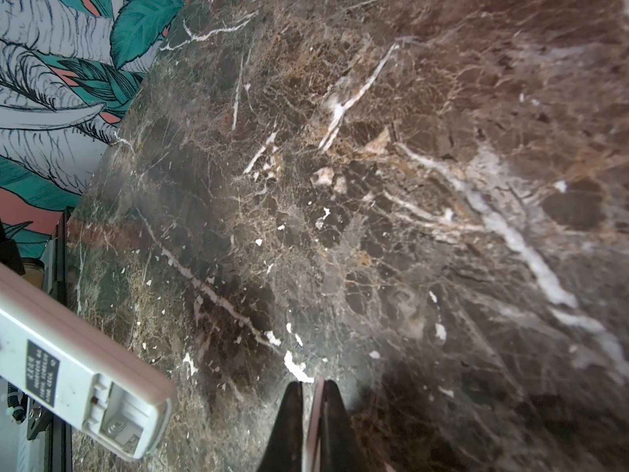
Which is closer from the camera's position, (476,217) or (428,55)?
(476,217)

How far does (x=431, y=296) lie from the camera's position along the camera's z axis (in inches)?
4.31

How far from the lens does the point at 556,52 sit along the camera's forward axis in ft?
0.366

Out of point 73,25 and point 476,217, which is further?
point 73,25

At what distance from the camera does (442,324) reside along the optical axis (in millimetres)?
104

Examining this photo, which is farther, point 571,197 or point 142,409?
point 142,409

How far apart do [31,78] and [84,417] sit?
57.7 cm

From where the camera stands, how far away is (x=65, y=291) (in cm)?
38.7

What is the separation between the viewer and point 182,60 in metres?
0.377

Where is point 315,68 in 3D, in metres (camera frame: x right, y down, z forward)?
(0.001, -0.114, 0.197)

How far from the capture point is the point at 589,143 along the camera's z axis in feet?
0.317

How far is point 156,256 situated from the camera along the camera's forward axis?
0.256 m

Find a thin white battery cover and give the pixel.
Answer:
[316,408]

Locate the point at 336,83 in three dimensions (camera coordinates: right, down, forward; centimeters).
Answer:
(1.4, -9.5, 18.1)

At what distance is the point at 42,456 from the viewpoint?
270 millimetres

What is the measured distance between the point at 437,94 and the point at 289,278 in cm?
11.9

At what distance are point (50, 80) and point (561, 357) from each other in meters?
0.703

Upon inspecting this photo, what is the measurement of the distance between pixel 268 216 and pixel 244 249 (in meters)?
0.028
